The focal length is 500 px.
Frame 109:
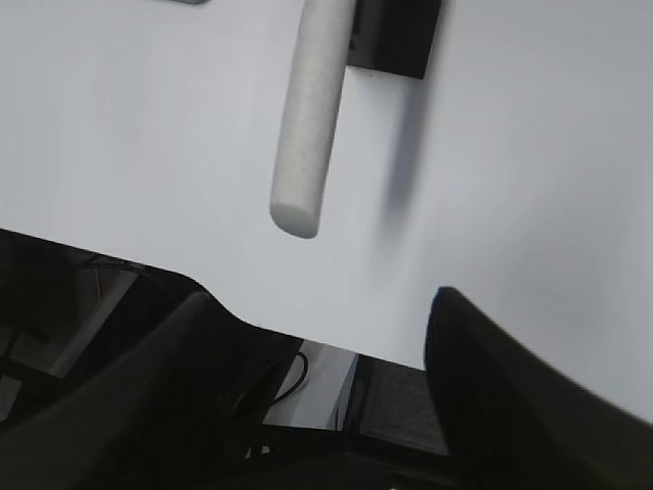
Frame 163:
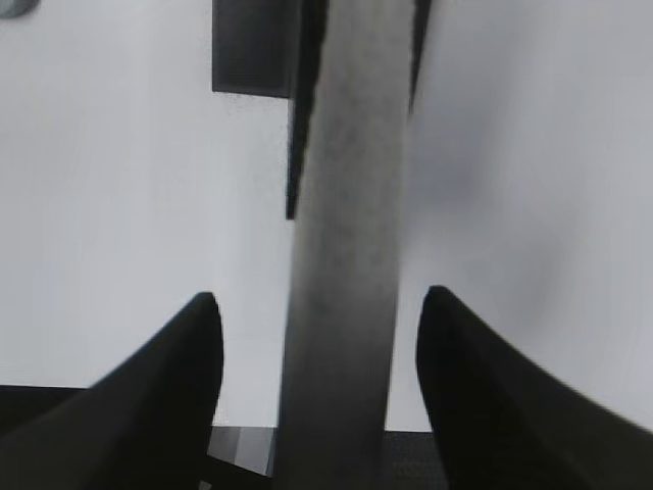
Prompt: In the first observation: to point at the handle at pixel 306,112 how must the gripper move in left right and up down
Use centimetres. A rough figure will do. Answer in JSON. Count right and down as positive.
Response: {"right_cm": 0, "down_cm": -4}

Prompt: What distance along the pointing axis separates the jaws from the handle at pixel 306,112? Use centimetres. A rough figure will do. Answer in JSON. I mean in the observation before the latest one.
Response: {"estimate_cm": 8}

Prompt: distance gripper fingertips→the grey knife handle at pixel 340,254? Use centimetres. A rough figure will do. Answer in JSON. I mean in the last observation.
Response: {"estimate_cm": 5}

